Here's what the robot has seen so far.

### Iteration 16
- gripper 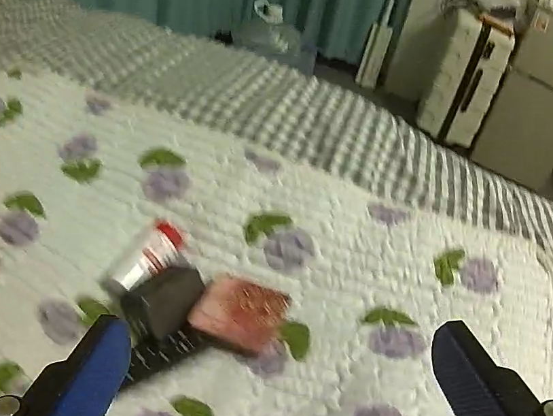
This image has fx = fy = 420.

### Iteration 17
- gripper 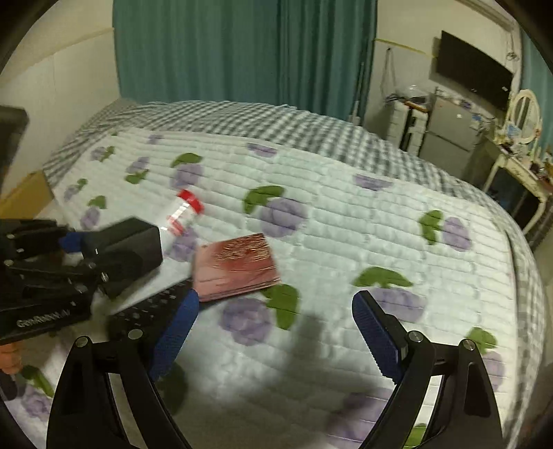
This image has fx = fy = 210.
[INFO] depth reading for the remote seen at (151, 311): 6 inches
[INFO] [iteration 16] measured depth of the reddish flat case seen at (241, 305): 13 inches
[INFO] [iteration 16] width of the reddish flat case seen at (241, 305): 3 inches
